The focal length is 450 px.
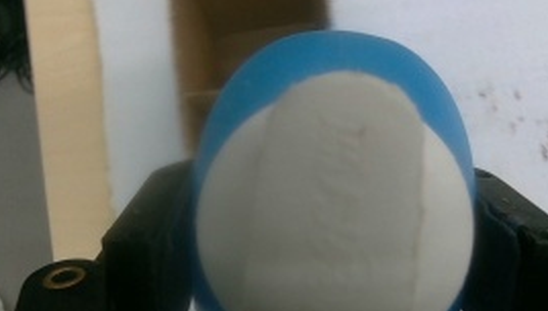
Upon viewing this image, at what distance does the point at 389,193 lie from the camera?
0.071 metres

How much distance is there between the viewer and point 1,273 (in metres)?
1.164

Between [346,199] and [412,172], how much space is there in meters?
0.012

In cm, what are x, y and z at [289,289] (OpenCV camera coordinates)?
(0.3, 2.2, 7.3)

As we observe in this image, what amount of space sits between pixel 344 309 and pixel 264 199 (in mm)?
23

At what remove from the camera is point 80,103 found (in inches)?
18.69

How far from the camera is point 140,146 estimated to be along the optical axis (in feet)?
1.498

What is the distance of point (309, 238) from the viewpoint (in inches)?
2.83

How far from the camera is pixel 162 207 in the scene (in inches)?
3.26

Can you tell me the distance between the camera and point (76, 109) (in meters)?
0.475

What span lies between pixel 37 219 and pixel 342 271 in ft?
4.196

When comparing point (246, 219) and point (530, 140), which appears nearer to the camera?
point (246, 219)

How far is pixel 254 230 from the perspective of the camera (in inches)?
2.88

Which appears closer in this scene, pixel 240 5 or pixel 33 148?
pixel 240 5

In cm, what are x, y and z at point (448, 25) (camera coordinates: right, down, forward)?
(16.7, -12.4, 43.0)

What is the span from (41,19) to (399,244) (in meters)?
0.522

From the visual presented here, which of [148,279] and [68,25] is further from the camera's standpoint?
[68,25]
